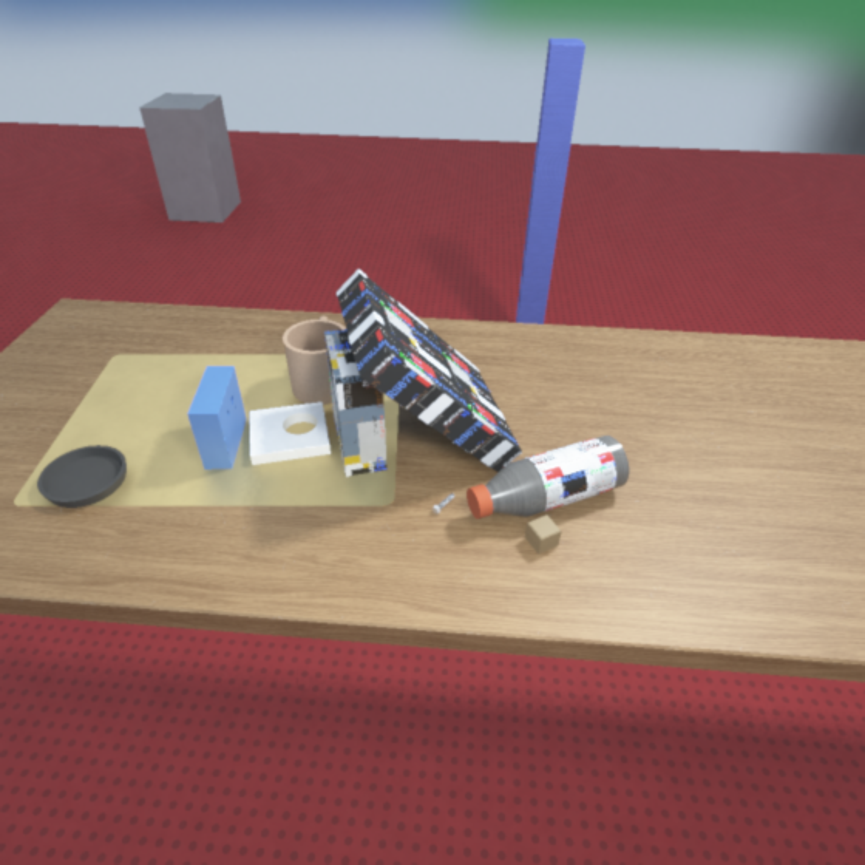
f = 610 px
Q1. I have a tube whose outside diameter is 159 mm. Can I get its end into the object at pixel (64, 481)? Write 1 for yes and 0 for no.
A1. 0

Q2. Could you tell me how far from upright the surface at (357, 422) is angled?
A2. about 0 degrees

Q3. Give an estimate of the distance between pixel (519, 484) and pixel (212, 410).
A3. about 305 mm

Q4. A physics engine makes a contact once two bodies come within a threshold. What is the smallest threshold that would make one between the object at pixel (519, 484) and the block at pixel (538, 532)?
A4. about 7 mm

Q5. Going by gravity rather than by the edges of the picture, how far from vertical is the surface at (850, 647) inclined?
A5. about 90 degrees

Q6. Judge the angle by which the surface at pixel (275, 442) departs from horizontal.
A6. about 0 degrees

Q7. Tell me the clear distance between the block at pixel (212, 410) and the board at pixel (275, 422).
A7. about 6 mm

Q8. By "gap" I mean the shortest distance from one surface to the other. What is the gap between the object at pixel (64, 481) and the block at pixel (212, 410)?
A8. about 75 mm

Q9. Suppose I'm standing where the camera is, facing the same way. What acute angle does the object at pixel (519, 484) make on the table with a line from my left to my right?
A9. about 23 degrees

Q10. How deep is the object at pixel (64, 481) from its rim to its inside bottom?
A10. about 9 mm

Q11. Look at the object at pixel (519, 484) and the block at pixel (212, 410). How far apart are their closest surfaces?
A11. about 248 mm

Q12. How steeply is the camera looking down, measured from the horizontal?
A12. about 40 degrees

